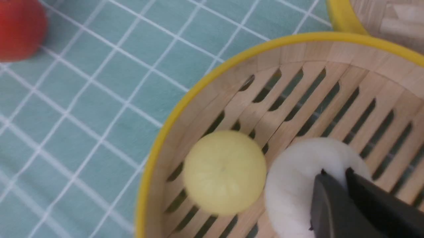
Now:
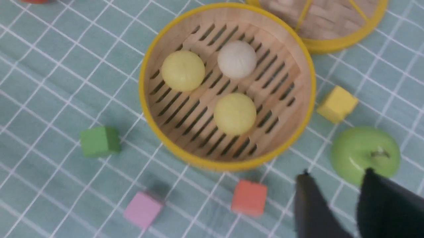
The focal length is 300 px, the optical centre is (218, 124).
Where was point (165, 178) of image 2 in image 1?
out of view
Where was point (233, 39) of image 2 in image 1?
[318, 96]
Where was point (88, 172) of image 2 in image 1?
out of view
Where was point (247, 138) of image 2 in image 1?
out of view
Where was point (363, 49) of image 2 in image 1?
out of view
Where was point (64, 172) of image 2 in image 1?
out of view
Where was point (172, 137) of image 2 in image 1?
out of view
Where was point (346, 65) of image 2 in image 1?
out of view
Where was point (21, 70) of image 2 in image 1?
out of view
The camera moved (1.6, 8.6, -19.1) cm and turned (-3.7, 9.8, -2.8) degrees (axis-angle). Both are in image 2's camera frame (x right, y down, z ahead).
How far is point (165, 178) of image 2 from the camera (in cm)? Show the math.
Match in image 1: out of view, so can't triangulate
Depth ≈ 40.9 cm
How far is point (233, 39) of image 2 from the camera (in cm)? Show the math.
Match in image 1: (318, 96)
Lens distortion: small
With the camera's turn undone = (318, 96) rotated by (3.7, -9.8, 2.8) degrees = (266, 81)
Shift in y = 81 − 39 = 42 px
Pixels from centre = 81 − 124 = -43 px
Depth = (focal length × move down − pixels from centre × move ahead) ÷ shift = (300 × 8.6 − (-43) × (-19.1)) ÷ 42 = (2580 − 821.3) ÷ 42 = 1758.7 ÷ 42 = 41.9 cm
